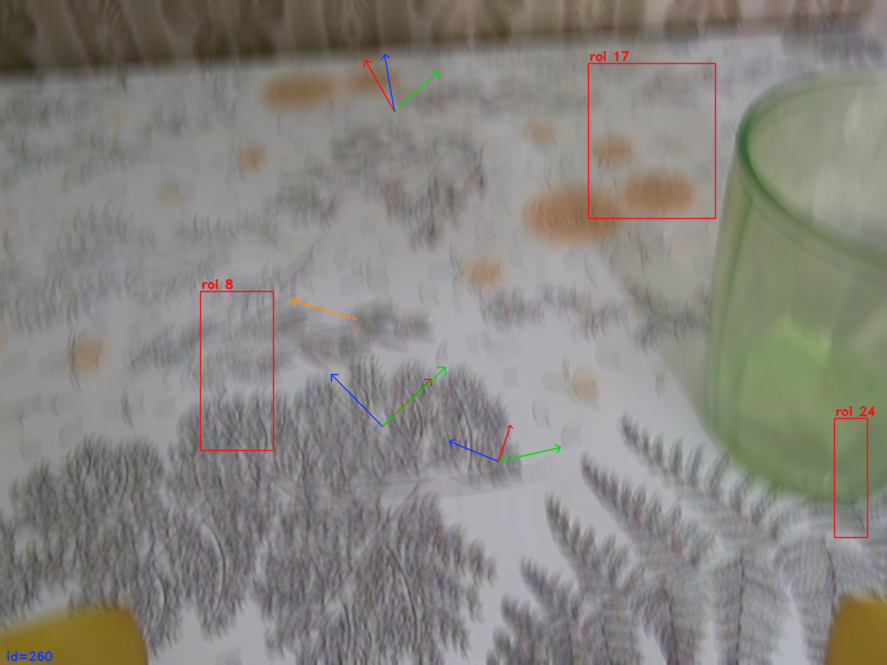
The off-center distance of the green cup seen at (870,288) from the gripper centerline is 7 cm right.
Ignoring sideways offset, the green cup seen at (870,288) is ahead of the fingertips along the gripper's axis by 5 cm.
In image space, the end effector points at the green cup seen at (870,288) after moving up.
